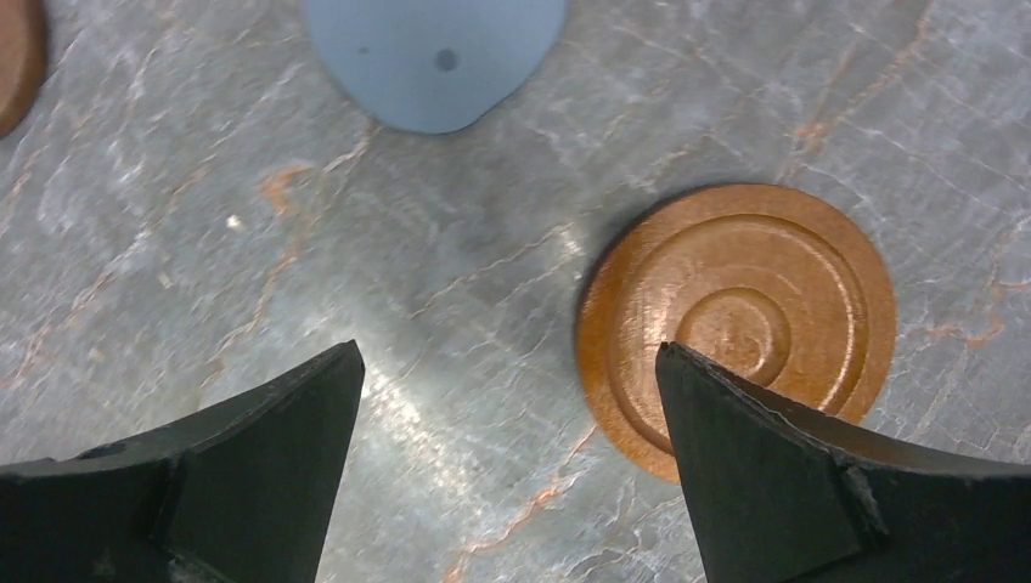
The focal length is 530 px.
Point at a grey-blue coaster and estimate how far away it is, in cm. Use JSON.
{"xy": [427, 60], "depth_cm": 16.9}
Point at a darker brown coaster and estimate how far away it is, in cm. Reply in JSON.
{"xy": [742, 276], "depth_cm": 17.6}
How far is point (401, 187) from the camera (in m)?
0.18
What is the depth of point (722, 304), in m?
0.18
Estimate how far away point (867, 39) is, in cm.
17.1
